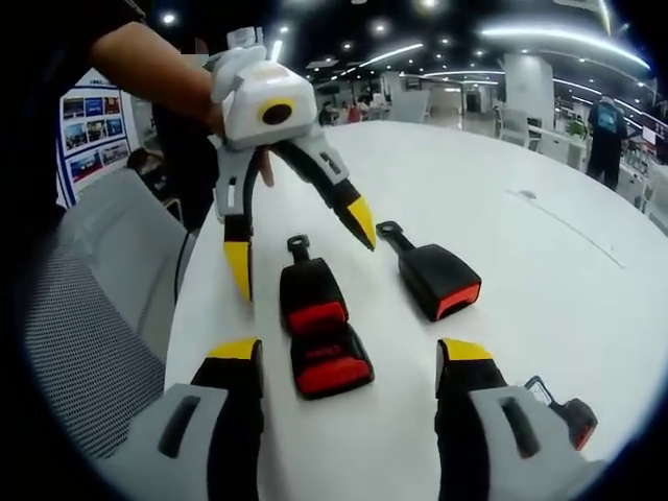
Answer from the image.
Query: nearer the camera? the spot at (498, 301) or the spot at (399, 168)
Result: spot at (498, 301)
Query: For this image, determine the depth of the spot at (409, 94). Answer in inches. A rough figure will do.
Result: 52
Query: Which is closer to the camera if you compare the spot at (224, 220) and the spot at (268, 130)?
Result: spot at (268, 130)
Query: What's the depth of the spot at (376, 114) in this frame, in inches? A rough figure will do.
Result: 171
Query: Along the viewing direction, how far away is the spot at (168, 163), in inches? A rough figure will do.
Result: 35
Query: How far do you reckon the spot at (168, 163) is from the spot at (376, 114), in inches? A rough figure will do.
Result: 184
